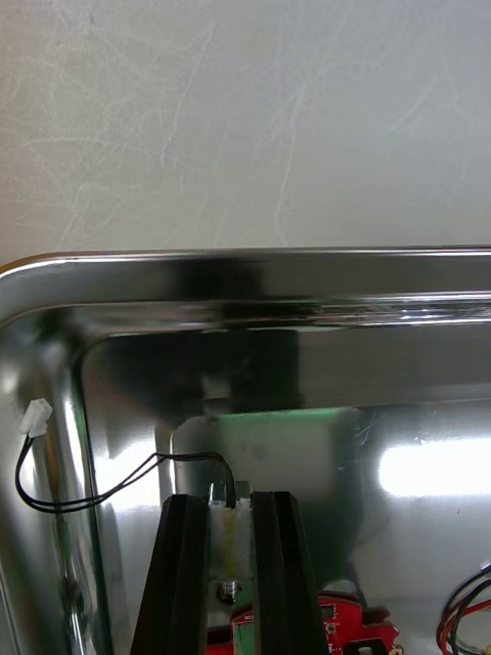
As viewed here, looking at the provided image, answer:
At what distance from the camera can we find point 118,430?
0.443 feet

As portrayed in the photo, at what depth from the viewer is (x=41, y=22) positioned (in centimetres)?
10.2

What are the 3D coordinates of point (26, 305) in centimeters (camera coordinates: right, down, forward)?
(-4.8, -0.3, 9.2)

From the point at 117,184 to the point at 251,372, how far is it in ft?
0.233

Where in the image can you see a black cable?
(195, 455)

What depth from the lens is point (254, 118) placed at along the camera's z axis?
0.372 feet

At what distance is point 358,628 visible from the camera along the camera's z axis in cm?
16.5

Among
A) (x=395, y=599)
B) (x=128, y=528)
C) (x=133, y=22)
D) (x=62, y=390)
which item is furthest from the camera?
(x=395, y=599)

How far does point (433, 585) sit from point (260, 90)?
7.99 inches

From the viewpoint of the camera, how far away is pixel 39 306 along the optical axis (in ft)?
0.303

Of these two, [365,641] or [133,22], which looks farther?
[365,641]

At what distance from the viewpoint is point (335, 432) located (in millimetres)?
143

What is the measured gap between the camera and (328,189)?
12.1cm

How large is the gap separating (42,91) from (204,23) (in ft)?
0.154

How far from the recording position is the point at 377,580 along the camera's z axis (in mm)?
166

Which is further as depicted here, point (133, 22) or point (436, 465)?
point (436, 465)

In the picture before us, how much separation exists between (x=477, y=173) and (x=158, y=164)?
0.097 meters

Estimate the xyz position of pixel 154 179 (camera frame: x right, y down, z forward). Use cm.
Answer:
(-2.3, -4.0, 11.6)
